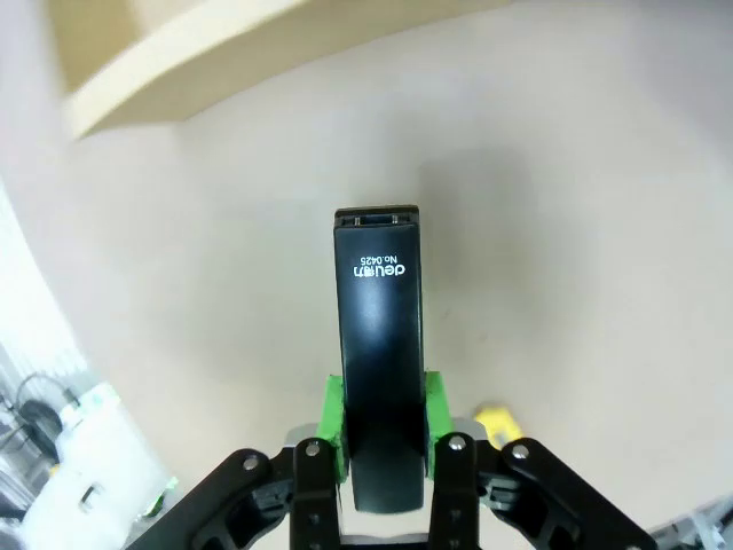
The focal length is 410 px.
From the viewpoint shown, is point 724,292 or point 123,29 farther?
point 724,292

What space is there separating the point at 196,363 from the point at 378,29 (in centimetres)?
23.2

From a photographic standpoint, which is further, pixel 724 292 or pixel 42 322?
pixel 42 322

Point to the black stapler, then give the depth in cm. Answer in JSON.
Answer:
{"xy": [378, 322], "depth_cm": 12.4}

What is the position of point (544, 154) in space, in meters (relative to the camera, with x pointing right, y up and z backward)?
(0.089, 0.066, -0.188)

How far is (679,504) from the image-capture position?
11.19 inches

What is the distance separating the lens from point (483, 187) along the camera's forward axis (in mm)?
199

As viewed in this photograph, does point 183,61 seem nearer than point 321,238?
Yes

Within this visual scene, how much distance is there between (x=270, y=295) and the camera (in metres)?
0.24

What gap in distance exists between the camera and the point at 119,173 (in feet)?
0.71

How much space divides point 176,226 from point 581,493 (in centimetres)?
23.4

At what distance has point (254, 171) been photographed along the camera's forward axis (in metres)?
0.21

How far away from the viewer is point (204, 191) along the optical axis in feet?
0.71

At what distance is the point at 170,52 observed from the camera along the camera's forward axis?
109 mm

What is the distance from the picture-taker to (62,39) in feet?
0.37

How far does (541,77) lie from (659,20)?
0.09 meters

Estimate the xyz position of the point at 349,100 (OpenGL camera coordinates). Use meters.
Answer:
(-0.008, 0.090, -0.189)

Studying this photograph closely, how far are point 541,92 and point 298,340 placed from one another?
0.637 ft
